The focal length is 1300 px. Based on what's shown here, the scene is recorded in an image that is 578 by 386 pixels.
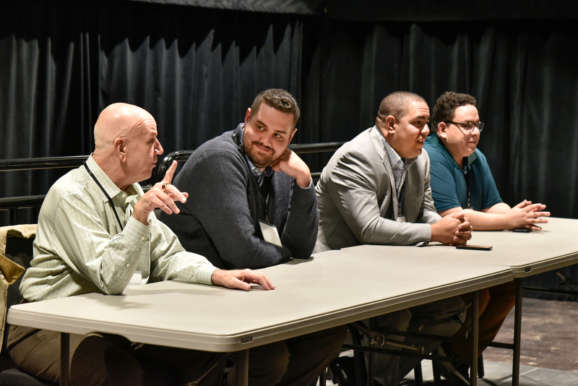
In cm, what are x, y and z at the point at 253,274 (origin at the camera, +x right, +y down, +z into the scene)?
(-10, 24, 381)

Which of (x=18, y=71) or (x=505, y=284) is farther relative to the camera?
(x=18, y=71)

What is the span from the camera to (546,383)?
6.49 meters

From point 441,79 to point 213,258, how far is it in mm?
6570

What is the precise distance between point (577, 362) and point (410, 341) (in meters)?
2.11

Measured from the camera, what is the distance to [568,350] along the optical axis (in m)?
7.59

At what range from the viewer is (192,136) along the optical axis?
384 inches

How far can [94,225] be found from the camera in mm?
3609

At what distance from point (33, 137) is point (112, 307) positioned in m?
4.86

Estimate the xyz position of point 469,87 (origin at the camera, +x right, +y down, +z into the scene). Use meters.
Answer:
(1.46, -0.85, 10.60)

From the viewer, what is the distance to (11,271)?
12.9ft

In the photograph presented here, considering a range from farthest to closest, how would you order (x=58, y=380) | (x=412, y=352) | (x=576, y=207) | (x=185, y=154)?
1. (x=576, y=207)
2. (x=185, y=154)
3. (x=412, y=352)
4. (x=58, y=380)

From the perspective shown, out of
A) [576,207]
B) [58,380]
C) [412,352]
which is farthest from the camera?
[576,207]

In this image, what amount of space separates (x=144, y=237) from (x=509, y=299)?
279 centimetres

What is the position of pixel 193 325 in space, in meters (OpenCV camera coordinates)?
(-0.22, 0.30, 2.99)

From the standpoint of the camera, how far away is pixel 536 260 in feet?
15.7

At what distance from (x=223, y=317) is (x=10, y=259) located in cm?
119

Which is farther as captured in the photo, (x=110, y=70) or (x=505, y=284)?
(x=110, y=70)

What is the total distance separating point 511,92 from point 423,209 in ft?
15.0

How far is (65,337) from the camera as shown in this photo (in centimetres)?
320

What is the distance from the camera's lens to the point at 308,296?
3612 millimetres

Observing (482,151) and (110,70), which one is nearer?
(110,70)

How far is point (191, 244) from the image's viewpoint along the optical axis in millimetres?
4507
